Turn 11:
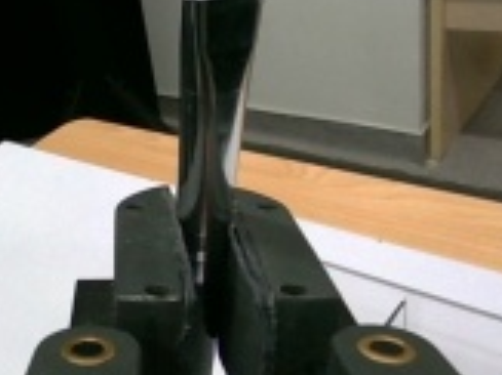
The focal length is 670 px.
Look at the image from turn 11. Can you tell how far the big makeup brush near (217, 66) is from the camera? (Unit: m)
Approximately 0.08m.

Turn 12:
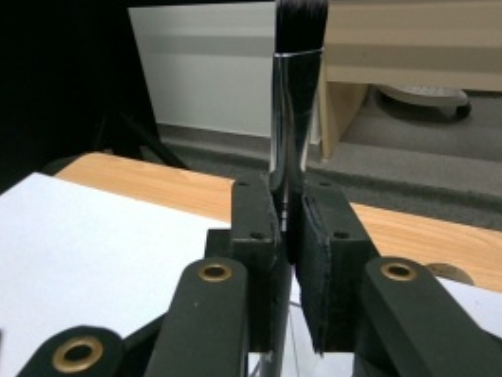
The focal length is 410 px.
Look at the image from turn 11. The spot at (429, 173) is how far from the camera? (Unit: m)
1.63m from the camera.

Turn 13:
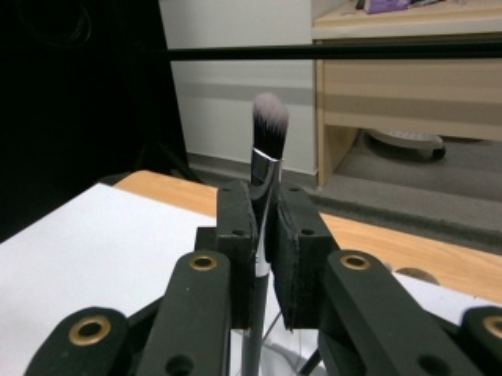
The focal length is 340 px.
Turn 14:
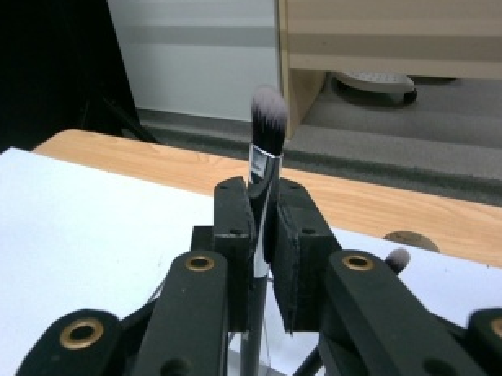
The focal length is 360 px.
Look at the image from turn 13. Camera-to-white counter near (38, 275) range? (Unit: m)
Depth: 0.44m.

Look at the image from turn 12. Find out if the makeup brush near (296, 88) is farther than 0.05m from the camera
yes

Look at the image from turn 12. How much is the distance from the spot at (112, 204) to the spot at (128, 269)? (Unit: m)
Looks like 0.12m.

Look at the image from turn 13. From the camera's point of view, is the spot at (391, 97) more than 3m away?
no

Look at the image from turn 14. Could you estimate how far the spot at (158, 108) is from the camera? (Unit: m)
About 1.75m.

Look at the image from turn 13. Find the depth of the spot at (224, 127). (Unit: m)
That's 1.75m.

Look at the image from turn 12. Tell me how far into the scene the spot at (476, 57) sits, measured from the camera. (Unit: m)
That's 1.20m.

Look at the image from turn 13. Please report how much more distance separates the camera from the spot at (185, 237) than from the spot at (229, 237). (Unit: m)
Around 0.40m deeper.

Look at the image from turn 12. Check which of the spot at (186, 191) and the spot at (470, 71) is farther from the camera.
The more distant is the spot at (470, 71).

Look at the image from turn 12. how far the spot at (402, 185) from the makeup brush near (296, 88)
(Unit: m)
Straight line: 1.46m.

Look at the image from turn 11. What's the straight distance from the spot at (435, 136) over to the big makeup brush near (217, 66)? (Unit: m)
It comes to 1.60m.

